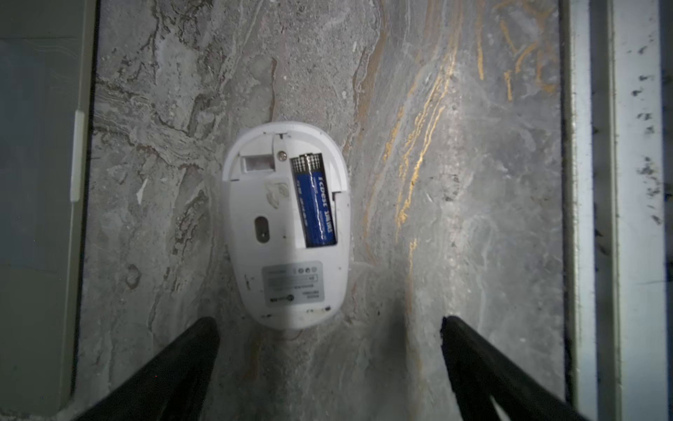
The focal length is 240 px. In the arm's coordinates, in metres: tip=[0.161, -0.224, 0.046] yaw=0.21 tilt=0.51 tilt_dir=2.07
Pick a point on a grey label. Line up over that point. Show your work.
Grey label: at (293, 283)
Going straight down, the gripper lands at: (338, 308)
Gap right in the picture ≈ -0.021 m
Gap up in the picture ≈ 0.013 m
Picture right, in the arm's axes = (cos(yaw), sin(yaw)) = (cos(0.21), sin(0.21)) = (0.978, 0.208)
Picture up, in the arm's axes = (-sin(yaw), cos(yaw)) = (-0.208, 0.978)
Move = gap right × picture right + gap up × picture up = -0.021 × (0.978, 0.208) + 0.013 × (-0.208, 0.978) = (-0.023, 0.008) m
Goal = tip + move = (0.161, -0.224) + (-0.023, 0.008) = (0.138, -0.216) m
Length of the move = √((-0.023)² + 0.008²) = 0.024 m
Lined up before moving (within 0.02 m)? 0.024 ≥ 0.02, so no
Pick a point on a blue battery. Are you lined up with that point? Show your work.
Blue battery: at (314, 201)
Going straight down, the gripper lands at: (338, 308)
Gap right in the picture ≈ -0.010 m
Gap up in the picture ≈ 0.049 m
Picture right, in the arm's axes = (cos(yaw), sin(yaw)) = (cos(0.21), sin(0.21)) = (0.978, 0.208)
Picture up, in the arm's axes = (-sin(yaw), cos(yaw)) = (-0.208, 0.978)
Move = gap right × picture right + gap up × picture up = -0.010 × (0.978, 0.208) + 0.049 × (-0.208, 0.978) = (-0.020, 0.046) m
Goal = tip + move = (0.161, -0.224) + (-0.020, 0.046) = (0.141, -0.178) m
Length of the move = √((-0.020)² + 0.046²) = 0.050 m
Lined up (within 0.02 m)? 0.050 ≥ 0.02, so no
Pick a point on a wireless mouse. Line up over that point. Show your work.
Wireless mouse: at (282, 244)
Going straight down, the gripper lands at: (338, 308)
Gap right in the picture ≈ -0.025 m
Gap up in the picture ≈ 0.031 m
Picture right, in the arm's axes = (cos(yaw), sin(yaw)) = (cos(0.21), sin(0.21)) = (0.978, 0.208)
Picture up, in the arm's axes = (-sin(yaw), cos(yaw)) = (-0.208, 0.978)
Move = gap right × picture right + gap up × picture up = -0.025 × (0.978, 0.208) + 0.031 × (-0.208, 0.978) = (-0.031, 0.025) m
Goal = tip + move = (0.161, -0.224) + (-0.031, 0.025) = (0.130, -0.199) m
Length of the move = √((-0.031)² + 0.025²) = 0.040 m
Lined up before moving (within 0.02 m)? 0.040 ≥ 0.02, so no
